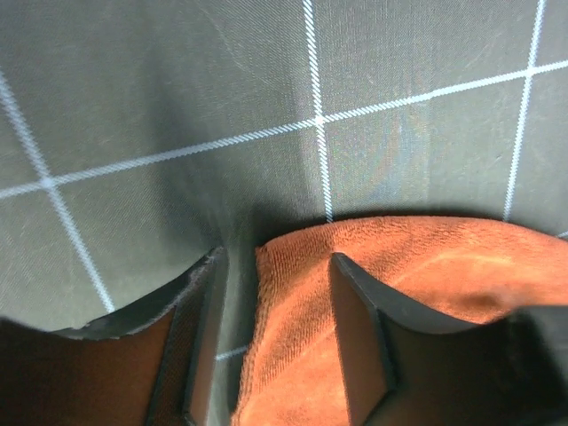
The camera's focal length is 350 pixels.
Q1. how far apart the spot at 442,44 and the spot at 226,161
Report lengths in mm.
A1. The 3D distance between the spot at 442,44 and the spot at 226,161 comes to 102 mm.

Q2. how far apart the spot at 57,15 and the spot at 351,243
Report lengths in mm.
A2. The 3D distance between the spot at 57,15 and the spot at 351,243 comes to 137 mm.

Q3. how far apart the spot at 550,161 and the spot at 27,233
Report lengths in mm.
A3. The 3D distance between the spot at 550,161 and the spot at 27,233 comes to 254 mm.

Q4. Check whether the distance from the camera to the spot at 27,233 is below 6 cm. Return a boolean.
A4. false

